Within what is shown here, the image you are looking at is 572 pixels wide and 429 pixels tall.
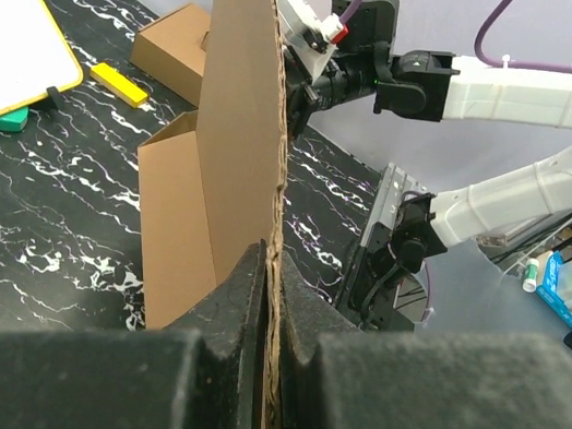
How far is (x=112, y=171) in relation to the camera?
56.1cm

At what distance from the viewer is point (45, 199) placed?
49.3cm

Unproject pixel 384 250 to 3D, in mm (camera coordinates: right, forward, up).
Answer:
(149, 653, -54)

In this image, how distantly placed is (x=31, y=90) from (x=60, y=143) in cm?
7.6

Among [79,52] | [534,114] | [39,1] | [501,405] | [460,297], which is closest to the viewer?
[501,405]

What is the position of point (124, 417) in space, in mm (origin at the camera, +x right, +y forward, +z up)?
(-11, 29, -14)

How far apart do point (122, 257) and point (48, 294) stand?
0.292 feet

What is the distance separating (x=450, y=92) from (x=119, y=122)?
0.448 m

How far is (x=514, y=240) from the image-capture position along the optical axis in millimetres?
886

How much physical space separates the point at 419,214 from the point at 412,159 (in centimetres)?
32.2

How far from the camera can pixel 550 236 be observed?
2.783ft

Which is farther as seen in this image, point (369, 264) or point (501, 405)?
point (369, 264)

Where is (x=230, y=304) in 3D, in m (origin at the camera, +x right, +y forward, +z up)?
(-0.012, 0.093, -0.019)

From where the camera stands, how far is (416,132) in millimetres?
848

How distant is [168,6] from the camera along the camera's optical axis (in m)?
0.860

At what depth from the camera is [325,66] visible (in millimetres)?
462

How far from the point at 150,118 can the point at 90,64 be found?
0.427 ft

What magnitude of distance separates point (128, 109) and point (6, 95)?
0.170m

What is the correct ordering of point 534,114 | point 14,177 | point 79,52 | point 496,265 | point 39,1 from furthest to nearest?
point 496,265
point 79,52
point 39,1
point 14,177
point 534,114

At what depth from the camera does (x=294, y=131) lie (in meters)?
0.491

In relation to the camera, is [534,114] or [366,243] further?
[366,243]

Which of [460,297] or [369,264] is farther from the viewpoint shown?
[460,297]

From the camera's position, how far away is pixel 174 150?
37.3 cm
